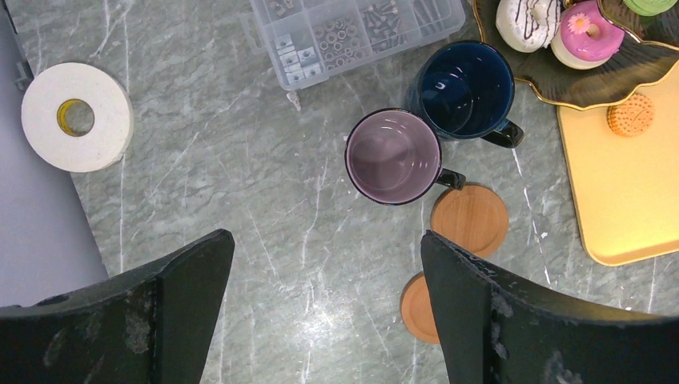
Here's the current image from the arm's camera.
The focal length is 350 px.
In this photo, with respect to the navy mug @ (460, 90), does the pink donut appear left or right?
right
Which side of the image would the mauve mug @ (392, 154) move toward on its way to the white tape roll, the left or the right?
left
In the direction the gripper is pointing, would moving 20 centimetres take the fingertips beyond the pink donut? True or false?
false
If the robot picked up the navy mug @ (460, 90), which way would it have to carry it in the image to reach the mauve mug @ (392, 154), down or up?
down
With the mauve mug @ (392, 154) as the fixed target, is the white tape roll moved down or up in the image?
down
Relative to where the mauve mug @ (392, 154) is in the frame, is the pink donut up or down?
up
